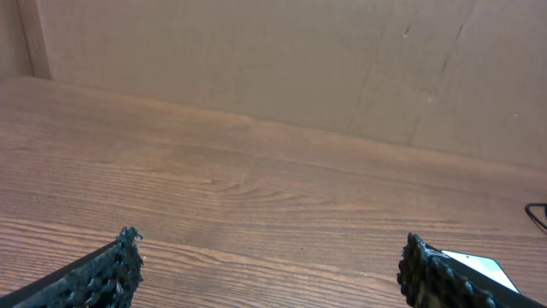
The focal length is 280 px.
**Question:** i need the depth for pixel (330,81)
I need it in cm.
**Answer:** 58.4

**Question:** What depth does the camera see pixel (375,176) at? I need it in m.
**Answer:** 0.492

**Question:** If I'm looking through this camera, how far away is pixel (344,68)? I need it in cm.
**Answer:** 57.1

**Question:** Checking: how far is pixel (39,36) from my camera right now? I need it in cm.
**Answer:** 57.4

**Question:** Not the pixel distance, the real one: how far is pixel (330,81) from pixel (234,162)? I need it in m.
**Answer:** 0.280

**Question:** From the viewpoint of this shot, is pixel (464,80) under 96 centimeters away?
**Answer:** yes

